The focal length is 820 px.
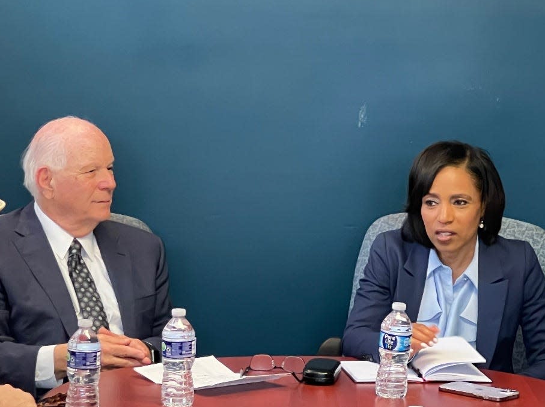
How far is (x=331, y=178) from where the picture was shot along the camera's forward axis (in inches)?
147

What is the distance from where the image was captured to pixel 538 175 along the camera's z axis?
12.3 feet

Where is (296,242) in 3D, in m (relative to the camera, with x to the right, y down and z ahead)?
(0.11, 0.18, 3.75)

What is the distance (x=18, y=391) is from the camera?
6.66ft

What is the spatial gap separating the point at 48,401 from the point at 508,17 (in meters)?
2.60

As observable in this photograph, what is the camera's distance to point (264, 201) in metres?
3.72

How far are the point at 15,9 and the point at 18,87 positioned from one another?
12.8 inches

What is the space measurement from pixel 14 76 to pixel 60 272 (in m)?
0.98

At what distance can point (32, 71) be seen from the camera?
3.54 m

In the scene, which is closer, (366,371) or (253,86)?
(366,371)

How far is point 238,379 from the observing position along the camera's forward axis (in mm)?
2346

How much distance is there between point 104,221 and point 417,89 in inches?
59.2

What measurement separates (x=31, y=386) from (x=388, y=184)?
1801 millimetres

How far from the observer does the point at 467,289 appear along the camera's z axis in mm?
3212

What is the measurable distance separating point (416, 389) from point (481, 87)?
1757mm

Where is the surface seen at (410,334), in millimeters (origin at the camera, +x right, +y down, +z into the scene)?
(404, 383, 2415)

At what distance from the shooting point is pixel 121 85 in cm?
358

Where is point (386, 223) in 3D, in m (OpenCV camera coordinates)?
(0.49, 0.08, 3.57)

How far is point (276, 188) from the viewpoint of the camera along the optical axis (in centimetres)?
371

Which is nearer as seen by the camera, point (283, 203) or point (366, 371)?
point (366, 371)
